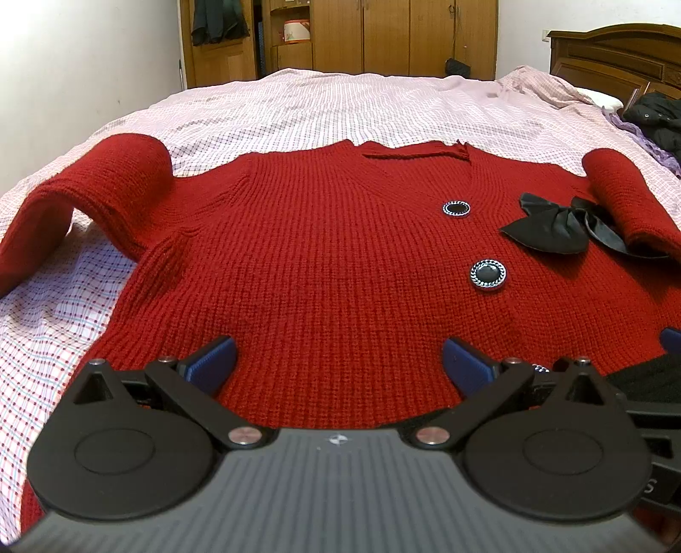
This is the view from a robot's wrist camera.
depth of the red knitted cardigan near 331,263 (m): 0.19
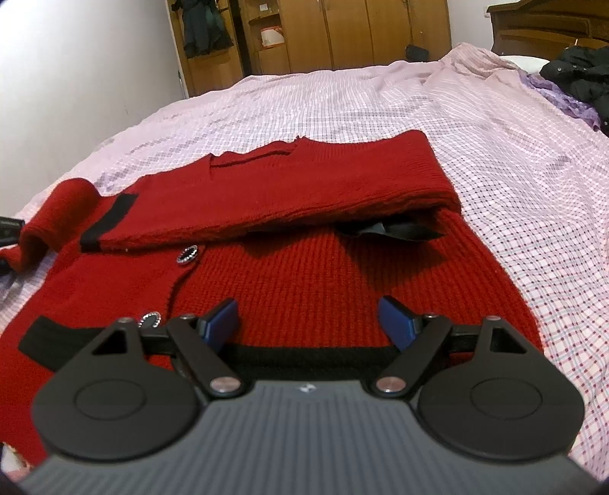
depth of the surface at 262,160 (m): 0.37
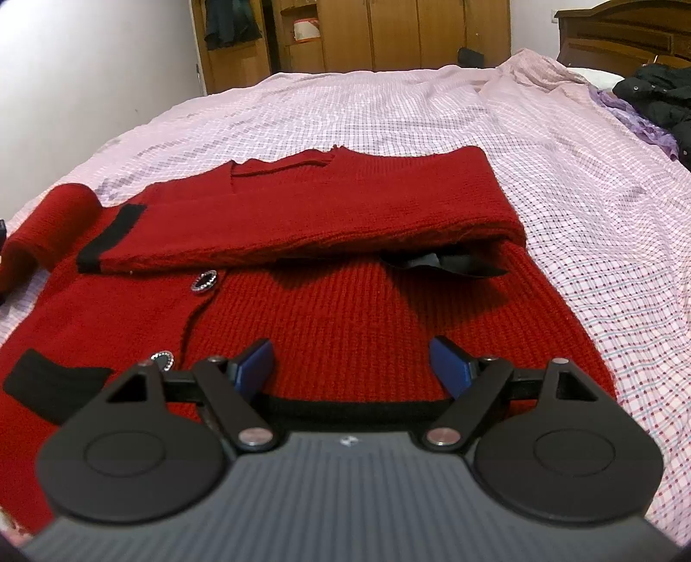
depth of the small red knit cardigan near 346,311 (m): 0.18
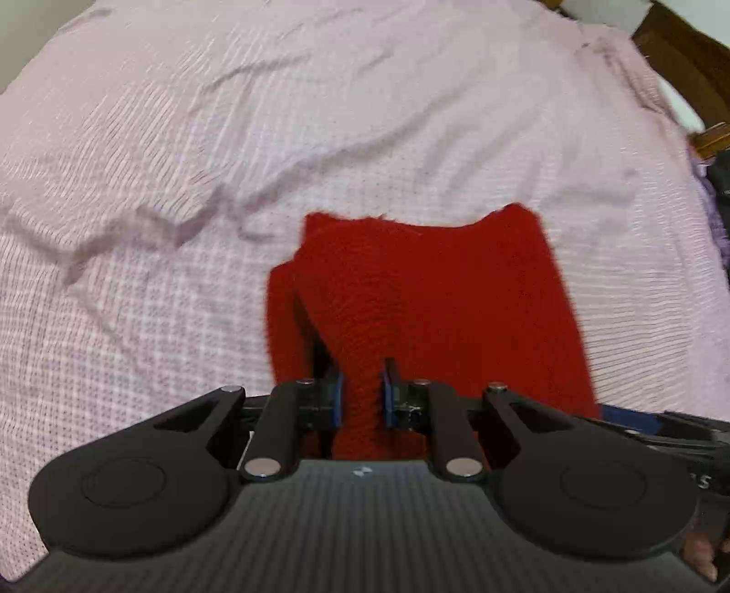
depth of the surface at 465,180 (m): 0.35
